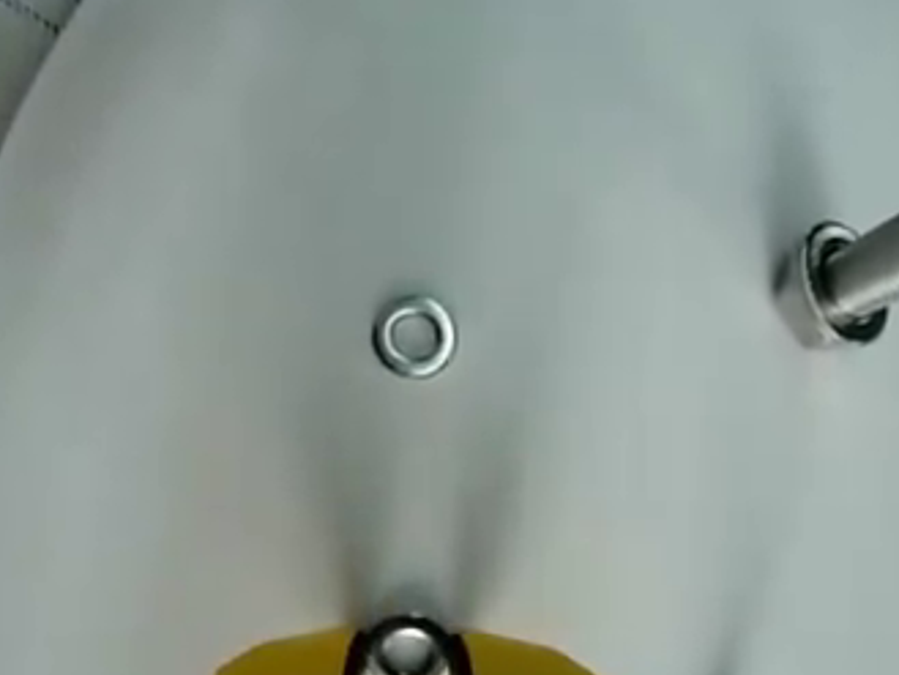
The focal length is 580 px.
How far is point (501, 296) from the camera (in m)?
0.136
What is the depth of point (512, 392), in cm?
13.2
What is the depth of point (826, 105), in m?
0.149
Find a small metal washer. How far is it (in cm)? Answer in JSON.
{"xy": [411, 310], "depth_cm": 13.5}
